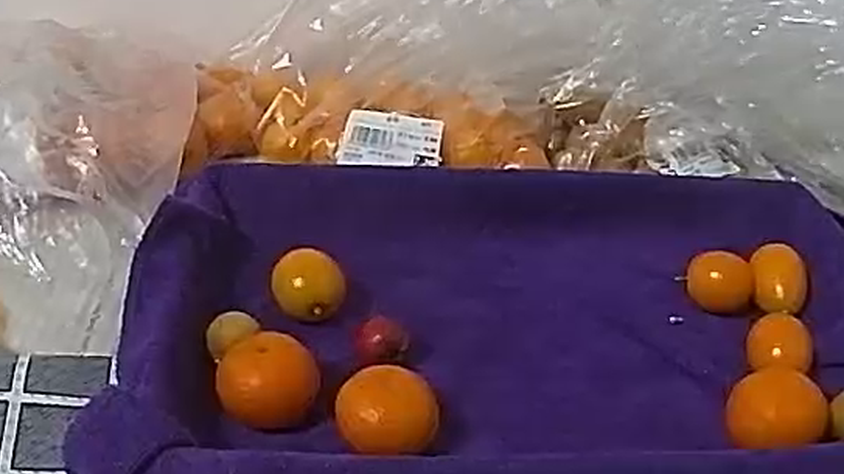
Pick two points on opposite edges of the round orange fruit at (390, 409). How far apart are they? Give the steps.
True size ≈ 3.9 cm
Edges: (334, 409), (439, 409)
Size in pixels = 439 - 334 = 105 px
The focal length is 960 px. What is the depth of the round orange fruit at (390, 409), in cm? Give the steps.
Distance = focal length · true size / size in pixels = 960 · 3.9 / 105 = 35.7 cm
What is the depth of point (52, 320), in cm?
42.4
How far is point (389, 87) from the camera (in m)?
0.556
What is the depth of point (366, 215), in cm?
48.6
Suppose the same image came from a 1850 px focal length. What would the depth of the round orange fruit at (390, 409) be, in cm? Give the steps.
Distance = focal length · true size / size in pixels = 1850 · 3.9 / 105 = 68.7 cm
